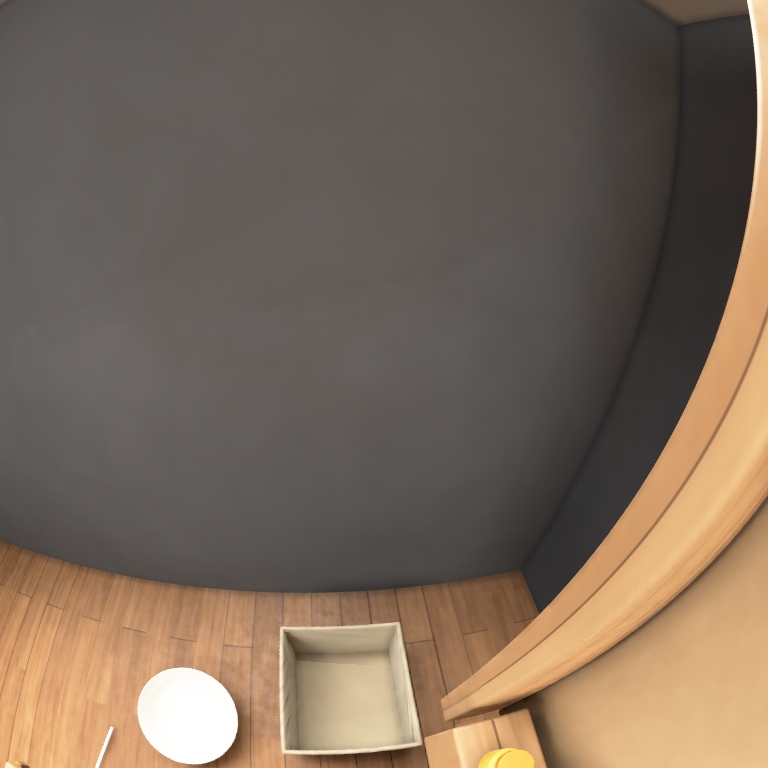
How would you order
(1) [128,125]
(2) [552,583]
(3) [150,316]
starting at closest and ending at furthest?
(1) [128,125], (3) [150,316], (2) [552,583]

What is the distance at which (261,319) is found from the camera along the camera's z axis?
831 millimetres

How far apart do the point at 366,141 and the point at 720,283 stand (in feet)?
3.24

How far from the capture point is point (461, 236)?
0.79m

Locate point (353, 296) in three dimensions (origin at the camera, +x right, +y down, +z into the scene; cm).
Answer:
(-7.3, -20.9, 83.4)

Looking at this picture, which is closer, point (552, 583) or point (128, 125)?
point (128, 125)

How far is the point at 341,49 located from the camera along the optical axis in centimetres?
52.5

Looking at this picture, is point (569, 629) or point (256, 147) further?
point (256, 147)

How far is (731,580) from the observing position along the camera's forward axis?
0.643ft

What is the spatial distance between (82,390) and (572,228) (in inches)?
59.36

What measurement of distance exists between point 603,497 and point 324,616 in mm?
1343

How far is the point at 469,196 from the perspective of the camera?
73.9cm

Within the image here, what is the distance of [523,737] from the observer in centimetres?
37.0

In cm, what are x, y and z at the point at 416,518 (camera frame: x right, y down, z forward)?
(12.4, 51.5, 130.0)

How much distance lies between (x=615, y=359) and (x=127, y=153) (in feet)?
5.04

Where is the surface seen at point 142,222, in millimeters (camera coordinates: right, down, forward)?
(-573, -383, 653)

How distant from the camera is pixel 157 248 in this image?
0.69 metres

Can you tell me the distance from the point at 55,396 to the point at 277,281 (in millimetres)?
884

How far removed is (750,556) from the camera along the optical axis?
0.597 feet

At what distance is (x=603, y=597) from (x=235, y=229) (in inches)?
35.24

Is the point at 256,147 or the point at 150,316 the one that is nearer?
the point at 256,147

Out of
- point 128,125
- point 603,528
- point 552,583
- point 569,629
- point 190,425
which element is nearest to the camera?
point 569,629

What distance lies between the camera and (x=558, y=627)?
29.7 centimetres
